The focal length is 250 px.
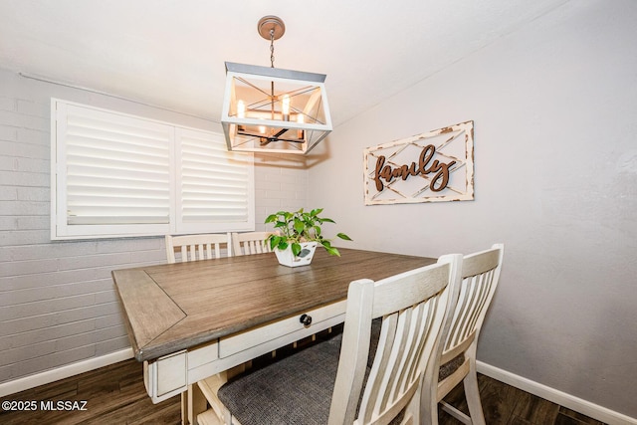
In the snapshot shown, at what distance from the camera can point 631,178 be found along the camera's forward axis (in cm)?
130

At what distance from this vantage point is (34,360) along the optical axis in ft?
5.74

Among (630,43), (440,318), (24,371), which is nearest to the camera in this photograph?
(440,318)

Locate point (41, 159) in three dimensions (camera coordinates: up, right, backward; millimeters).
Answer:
(379, -1993, -1802)

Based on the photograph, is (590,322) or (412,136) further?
(412,136)

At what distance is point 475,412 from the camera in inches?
46.1

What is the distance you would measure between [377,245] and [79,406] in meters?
2.44

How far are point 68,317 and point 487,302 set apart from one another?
277 centimetres

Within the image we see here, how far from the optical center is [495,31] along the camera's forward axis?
166cm

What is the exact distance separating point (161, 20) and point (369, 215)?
2147 mm

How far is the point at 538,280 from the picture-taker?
1576mm

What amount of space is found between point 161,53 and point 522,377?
10.5 ft

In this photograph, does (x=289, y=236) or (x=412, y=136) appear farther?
(x=412, y=136)

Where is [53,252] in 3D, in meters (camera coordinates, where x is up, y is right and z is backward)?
(-0.29, -1.95, -1.84)

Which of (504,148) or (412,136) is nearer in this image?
(504,148)

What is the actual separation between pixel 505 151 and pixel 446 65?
83 centimetres

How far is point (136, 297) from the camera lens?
3.11 feet

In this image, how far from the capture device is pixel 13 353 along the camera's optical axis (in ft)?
5.54

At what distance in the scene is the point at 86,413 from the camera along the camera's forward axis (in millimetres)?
1488

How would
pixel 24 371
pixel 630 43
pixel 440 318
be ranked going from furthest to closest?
pixel 24 371 > pixel 630 43 > pixel 440 318

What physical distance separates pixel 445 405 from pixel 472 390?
11.0 inches

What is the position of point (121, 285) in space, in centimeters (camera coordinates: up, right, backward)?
(-32, -87, -111)

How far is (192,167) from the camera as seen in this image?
2.49 metres
